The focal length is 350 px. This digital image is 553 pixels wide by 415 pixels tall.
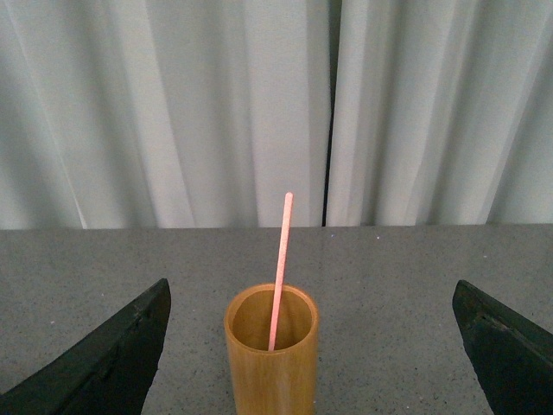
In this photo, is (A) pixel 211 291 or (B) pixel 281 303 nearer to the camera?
(B) pixel 281 303

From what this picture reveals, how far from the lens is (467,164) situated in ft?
2.07

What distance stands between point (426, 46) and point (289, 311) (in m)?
0.44

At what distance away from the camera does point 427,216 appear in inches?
27.93

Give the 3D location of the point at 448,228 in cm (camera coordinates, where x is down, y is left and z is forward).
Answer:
(3.3, -33.1, 65.9)

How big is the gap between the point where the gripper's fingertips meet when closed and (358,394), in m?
0.33

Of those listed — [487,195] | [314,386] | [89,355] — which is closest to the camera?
[89,355]

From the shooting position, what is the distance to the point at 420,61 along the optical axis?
525mm

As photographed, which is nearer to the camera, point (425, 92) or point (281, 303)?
point (281, 303)

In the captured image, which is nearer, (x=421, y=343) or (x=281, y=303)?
(x=281, y=303)

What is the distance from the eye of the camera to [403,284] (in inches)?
20.56

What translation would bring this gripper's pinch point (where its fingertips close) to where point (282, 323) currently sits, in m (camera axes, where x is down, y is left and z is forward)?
(0.090, 0.002, 0.244)

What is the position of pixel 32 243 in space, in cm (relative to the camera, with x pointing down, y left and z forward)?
(5.9, 45.6, 63.5)

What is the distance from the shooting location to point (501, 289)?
508 millimetres

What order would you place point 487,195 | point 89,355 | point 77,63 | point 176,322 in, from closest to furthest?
point 89,355 → point 176,322 → point 77,63 → point 487,195

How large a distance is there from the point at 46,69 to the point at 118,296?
35.0cm

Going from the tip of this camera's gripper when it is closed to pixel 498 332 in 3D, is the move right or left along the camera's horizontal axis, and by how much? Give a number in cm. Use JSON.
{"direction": "right", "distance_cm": 4.5}

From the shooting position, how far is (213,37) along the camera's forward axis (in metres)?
0.51

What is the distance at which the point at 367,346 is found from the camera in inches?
16.60

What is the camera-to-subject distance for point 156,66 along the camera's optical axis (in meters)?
0.50

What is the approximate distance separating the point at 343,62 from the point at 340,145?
0.13m

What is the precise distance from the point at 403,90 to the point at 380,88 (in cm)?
3.8

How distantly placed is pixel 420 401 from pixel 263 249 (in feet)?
1.09

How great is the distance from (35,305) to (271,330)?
15.17 inches

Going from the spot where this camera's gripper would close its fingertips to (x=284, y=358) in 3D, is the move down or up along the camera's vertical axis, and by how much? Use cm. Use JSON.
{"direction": "down", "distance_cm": 9.2}

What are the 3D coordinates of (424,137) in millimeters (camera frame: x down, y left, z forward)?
(-123, -247, 572)

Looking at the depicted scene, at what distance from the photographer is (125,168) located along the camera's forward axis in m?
0.64
